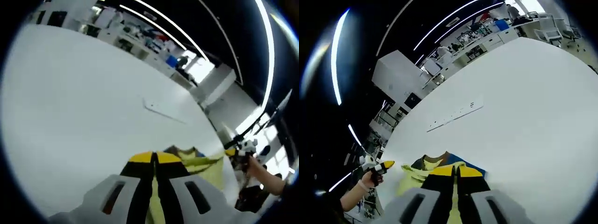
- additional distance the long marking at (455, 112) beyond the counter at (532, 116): 9 inches
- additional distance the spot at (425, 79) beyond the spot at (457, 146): 82 inches
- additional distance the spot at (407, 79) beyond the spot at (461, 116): 84 inches
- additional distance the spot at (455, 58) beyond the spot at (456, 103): 59 inches
